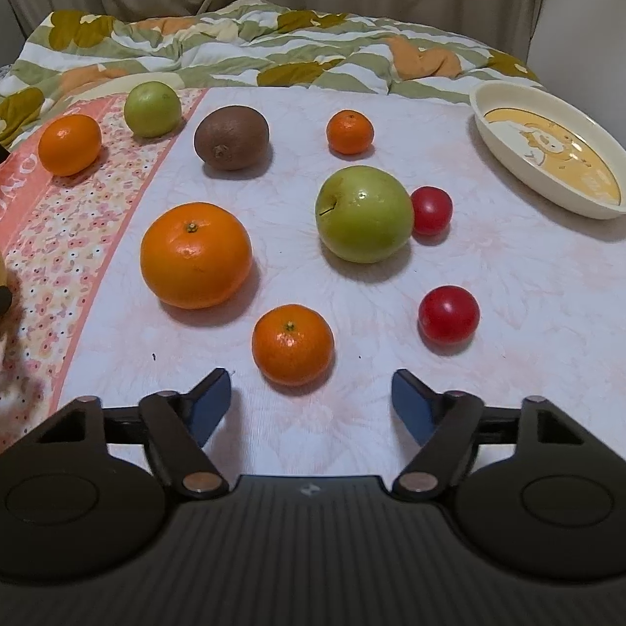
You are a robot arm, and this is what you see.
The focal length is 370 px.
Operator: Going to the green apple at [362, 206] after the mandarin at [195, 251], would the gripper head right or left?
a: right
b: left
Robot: a
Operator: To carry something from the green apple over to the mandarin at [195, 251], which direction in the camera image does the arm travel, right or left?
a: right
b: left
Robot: b
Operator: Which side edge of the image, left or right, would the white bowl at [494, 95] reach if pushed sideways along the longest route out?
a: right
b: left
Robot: b
